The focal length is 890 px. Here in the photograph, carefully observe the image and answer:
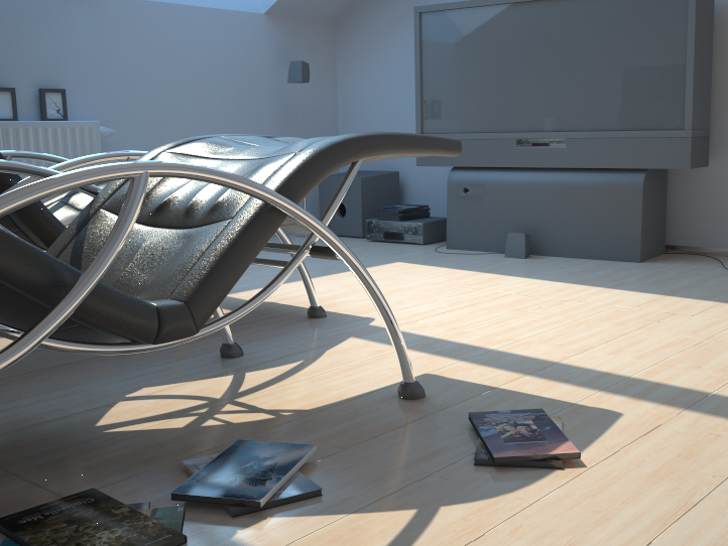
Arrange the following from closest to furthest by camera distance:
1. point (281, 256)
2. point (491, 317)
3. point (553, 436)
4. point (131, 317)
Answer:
point (131, 317), point (553, 436), point (491, 317), point (281, 256)

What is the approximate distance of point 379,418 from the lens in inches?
89.0

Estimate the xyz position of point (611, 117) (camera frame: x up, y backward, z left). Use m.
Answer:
(0.83, -4.71, -1.32)

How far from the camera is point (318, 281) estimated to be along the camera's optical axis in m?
4.35

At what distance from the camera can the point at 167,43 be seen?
5508 mm

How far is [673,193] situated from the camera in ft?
16.3

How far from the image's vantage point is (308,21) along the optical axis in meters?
6.34

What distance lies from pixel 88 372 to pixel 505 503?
1559 millimetres

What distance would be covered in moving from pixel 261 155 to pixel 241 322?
1.22 meters

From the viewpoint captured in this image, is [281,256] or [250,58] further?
[250,58]

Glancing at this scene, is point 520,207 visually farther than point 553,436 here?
Yes

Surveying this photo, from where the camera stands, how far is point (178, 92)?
5600 mm

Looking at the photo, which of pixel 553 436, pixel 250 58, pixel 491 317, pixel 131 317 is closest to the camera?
pixel 131 317

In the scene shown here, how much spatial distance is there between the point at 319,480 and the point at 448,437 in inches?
14.7

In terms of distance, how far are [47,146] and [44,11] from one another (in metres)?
0.74

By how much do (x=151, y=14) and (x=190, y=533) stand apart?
14.3ft

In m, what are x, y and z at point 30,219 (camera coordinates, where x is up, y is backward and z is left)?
(0.16, -2.68, 0.98)

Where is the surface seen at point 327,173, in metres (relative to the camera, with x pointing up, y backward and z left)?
(0.24, -2.17, 0.09)

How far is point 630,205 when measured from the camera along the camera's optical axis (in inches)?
183

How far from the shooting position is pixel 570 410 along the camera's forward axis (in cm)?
227

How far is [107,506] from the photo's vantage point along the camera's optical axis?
1637 mm

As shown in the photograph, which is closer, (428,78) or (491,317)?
(491,317)

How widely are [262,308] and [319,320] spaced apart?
0.36 m
